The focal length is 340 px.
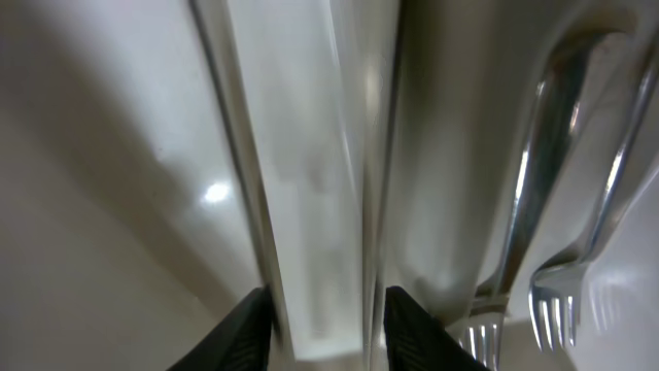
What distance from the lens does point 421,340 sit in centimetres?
6.4

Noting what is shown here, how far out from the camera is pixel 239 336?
2.61 inches

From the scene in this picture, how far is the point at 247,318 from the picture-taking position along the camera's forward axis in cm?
7.3
